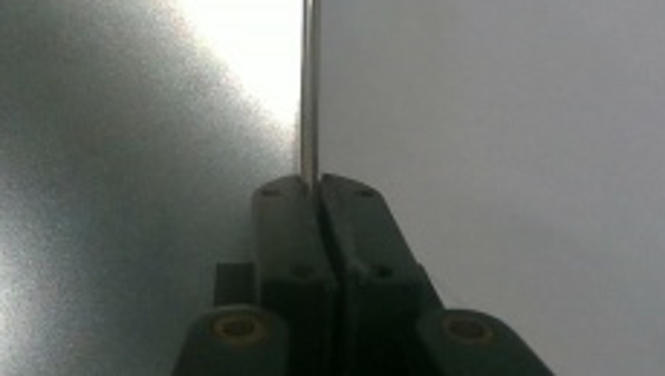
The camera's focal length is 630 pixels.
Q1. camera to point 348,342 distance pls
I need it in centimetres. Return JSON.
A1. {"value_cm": 7.5}

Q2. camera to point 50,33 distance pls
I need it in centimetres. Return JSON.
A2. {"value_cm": 9.7}

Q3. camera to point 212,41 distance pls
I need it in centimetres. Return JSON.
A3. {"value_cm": 10.2}

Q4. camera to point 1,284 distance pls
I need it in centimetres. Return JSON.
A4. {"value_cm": 9.0}

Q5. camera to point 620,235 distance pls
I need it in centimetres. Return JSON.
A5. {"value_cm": 14.0}

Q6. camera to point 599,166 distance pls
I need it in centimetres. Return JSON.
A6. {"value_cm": 14.4}

